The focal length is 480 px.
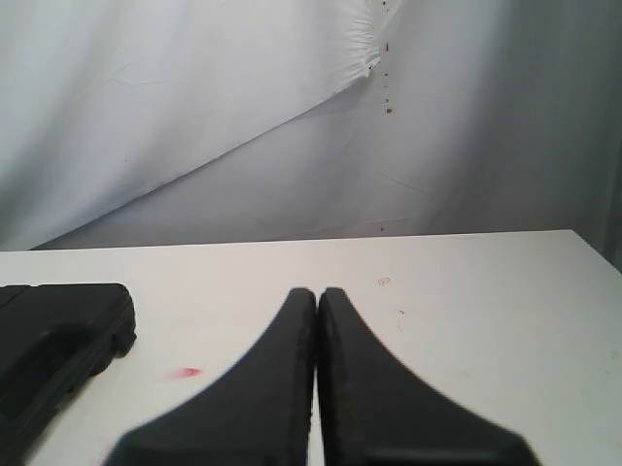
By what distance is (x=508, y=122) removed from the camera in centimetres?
91.6

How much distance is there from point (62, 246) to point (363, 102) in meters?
0.729

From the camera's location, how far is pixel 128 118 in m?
0.942

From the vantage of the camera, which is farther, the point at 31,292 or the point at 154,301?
the point at 154,301

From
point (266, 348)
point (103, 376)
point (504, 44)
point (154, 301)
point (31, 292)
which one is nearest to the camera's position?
point (266, 348)

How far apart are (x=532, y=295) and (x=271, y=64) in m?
0.602

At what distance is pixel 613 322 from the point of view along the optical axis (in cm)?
49.1

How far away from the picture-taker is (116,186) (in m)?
1.003

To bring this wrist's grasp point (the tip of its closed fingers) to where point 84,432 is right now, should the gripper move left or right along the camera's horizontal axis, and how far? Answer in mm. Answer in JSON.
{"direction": "left", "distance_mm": 187}

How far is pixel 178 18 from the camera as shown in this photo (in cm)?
87.0

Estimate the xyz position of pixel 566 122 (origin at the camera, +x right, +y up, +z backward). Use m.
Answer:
(0.481, 0.171, -0.909)

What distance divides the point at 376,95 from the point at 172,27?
394 millimetres

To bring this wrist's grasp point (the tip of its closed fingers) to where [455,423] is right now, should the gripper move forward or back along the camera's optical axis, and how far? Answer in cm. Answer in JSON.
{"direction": "back", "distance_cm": 6.0}

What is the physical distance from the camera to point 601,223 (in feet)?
3.219

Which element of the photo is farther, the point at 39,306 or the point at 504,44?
the point at 504,44

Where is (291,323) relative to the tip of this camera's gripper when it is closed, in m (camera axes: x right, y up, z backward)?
(-0.005, 0.012, 0.025)

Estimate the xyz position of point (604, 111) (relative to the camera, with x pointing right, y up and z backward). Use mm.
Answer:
(546, 190, -895)

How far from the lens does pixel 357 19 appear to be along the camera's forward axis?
0.861m

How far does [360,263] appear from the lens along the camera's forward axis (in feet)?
2.109

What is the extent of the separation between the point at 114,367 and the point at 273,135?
576 mm

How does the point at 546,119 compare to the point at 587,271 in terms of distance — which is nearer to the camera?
the point at 587,271

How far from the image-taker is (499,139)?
0.929m

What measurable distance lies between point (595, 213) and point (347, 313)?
40.90 inches

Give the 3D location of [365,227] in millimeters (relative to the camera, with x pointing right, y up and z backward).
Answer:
(119, -30, -1016)

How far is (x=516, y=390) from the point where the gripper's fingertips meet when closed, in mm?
360

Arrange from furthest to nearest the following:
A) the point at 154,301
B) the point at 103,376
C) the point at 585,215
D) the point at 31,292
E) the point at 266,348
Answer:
the point at 585,215 > the point at 154,301 > the point at 31,292 > the point at 103,376 > the point at 266,348

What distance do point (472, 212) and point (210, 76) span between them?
588 mm
